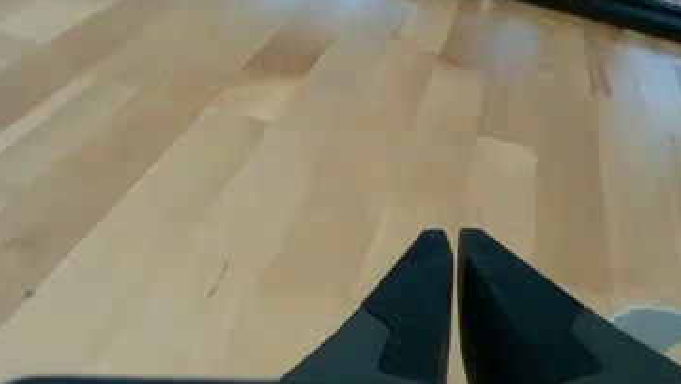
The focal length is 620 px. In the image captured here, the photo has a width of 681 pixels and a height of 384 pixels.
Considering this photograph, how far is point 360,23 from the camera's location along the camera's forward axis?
23.47 inches

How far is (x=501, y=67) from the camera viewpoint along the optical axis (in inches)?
22.30

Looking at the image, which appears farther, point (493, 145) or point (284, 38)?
point (284, 38)

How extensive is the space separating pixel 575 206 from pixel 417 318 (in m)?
0.380

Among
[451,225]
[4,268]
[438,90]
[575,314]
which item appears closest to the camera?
[575,314]

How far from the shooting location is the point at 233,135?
0.426 m

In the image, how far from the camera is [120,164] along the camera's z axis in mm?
387

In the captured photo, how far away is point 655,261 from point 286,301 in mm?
239

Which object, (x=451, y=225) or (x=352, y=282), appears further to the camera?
(x=451, y=225)

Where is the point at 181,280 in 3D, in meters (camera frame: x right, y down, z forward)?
(-0.080, 0.044, 0.325)

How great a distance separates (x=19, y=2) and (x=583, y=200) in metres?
0.480

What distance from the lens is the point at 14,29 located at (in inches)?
19.21

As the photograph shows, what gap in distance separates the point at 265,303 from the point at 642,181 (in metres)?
0.305

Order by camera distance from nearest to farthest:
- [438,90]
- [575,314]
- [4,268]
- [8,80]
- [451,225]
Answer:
[575,314]
[4,268]
[451,225]
[8,80]
[438,90]

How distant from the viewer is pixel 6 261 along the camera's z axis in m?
0.319

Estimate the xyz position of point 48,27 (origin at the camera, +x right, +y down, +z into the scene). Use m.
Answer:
(-0.231, -0.132, 0.499)

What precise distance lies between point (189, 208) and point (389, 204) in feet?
0.398

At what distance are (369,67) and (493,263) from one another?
45.6 centimetres

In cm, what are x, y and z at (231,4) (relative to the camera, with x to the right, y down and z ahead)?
(-10.3, -17.8, 58.2)

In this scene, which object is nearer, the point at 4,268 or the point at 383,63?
the point at 4,268

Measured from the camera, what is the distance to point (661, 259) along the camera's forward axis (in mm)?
388

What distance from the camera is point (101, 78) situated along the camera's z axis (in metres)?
0.456

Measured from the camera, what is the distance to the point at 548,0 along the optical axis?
696 mm
